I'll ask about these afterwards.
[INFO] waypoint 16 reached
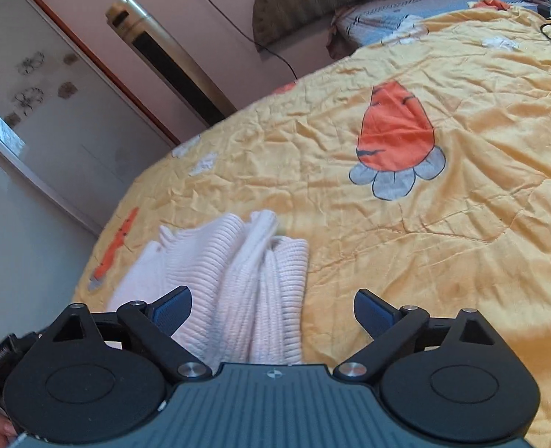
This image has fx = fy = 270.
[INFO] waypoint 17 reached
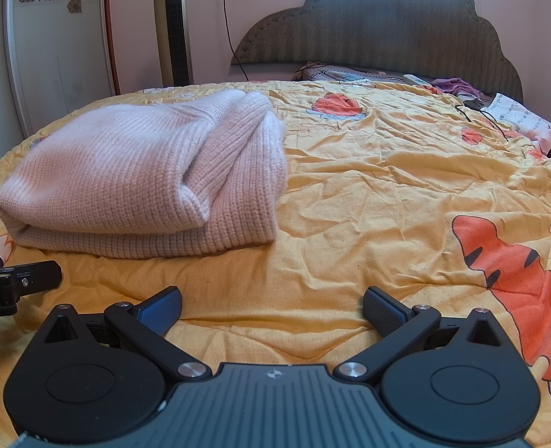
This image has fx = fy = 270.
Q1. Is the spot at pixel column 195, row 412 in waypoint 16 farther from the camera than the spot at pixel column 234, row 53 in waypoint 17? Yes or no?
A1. No

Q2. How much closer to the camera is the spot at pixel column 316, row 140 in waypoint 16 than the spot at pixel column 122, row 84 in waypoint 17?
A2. 0.978 metres

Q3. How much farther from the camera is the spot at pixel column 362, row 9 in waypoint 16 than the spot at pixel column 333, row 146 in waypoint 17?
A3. 0.441 metres

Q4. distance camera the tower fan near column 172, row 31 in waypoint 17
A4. 0.807 metres

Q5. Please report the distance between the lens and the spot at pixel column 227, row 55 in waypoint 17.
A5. 1.254 metres

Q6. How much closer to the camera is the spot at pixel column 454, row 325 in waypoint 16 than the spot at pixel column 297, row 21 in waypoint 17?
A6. 1.069 metres

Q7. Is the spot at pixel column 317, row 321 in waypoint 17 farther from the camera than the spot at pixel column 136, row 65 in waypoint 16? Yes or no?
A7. No

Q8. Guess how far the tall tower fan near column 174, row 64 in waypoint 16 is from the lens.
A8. 0.757 metres

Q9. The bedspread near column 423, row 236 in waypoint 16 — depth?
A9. 0.179 metres

